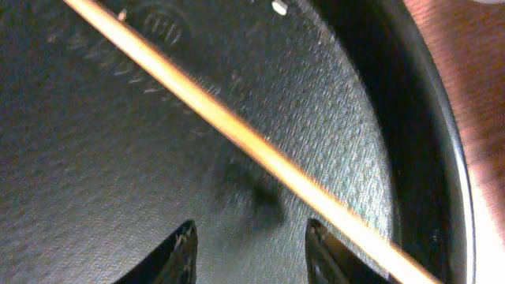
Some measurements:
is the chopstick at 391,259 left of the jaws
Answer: Nope
